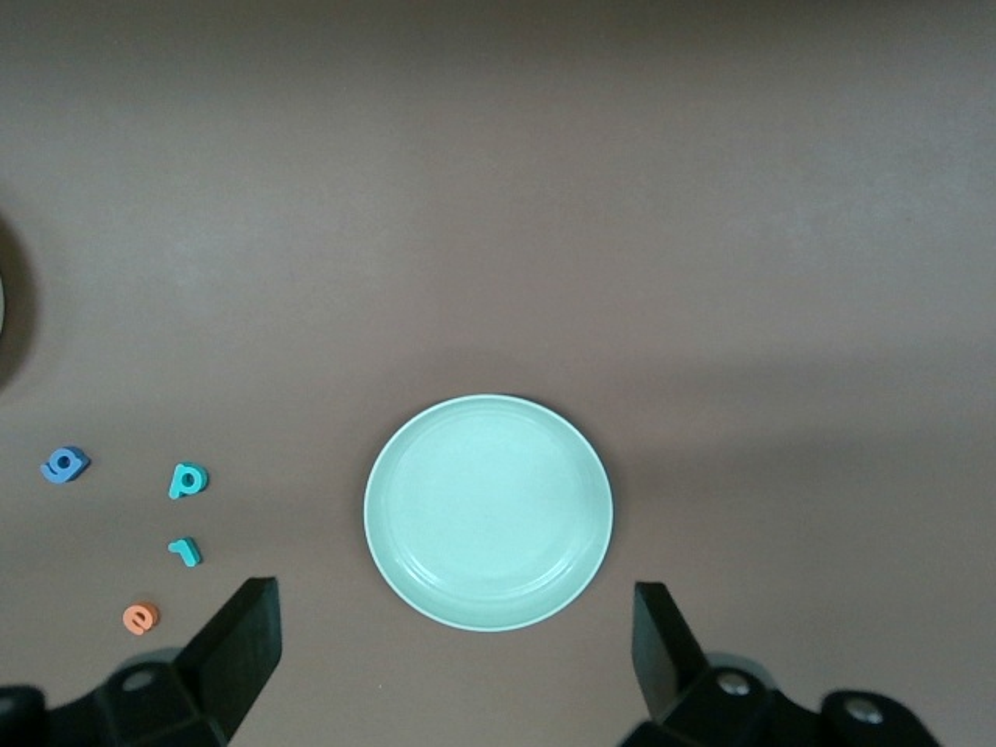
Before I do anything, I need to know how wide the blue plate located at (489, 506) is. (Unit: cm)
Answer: 19.8
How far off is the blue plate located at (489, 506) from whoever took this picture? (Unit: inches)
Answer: 19.7
